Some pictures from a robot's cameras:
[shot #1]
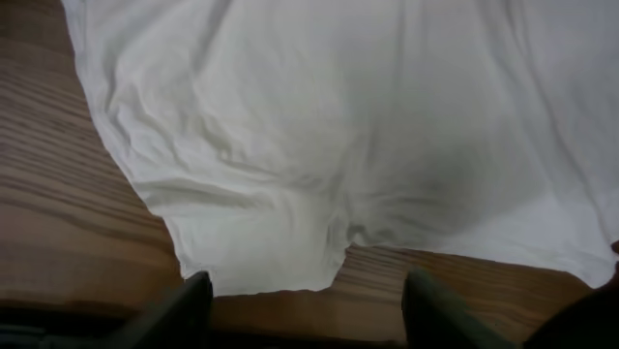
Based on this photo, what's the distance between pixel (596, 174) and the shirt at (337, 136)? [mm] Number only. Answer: 321
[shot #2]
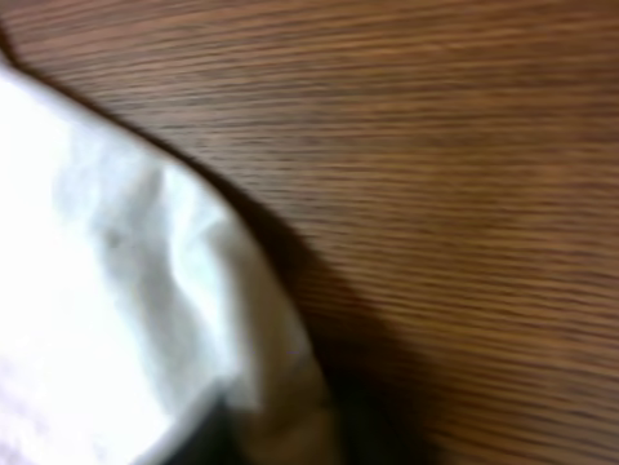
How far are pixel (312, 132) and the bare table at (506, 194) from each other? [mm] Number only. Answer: 47
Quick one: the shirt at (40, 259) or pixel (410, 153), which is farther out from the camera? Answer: shirt at (40, 259)
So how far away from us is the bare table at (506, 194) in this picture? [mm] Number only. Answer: 91
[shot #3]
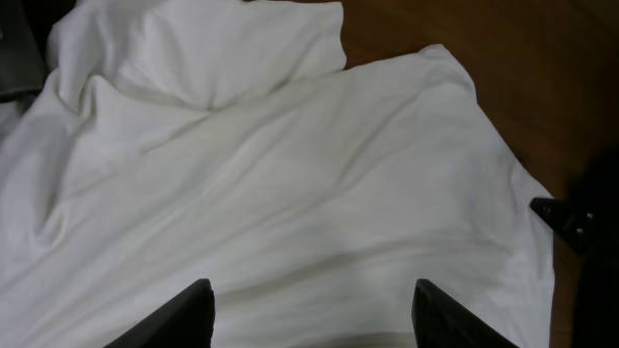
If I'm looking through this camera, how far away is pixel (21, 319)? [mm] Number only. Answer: 218
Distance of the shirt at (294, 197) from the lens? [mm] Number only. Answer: 303
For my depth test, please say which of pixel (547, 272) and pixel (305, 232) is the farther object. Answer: pixel (547, 272)
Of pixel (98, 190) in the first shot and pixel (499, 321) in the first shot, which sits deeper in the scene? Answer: pixel (499, 321) in the first shot
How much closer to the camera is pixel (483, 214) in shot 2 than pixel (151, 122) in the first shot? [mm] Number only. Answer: 150
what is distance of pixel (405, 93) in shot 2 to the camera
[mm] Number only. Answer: 98
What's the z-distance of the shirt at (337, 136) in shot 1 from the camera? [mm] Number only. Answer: 278
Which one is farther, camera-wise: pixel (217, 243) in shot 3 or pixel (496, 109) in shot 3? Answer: pixel (496, 109) in shot 3
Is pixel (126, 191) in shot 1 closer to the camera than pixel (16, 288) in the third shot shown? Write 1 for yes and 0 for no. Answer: 0
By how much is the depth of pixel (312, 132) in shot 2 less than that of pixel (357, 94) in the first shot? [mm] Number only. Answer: 156
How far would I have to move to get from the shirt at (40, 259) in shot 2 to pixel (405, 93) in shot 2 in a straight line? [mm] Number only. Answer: 120
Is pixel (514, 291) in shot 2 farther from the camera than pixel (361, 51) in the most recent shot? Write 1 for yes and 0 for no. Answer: 0
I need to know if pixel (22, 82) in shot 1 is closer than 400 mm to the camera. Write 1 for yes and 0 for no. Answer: 1
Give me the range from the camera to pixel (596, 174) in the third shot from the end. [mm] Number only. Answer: 361
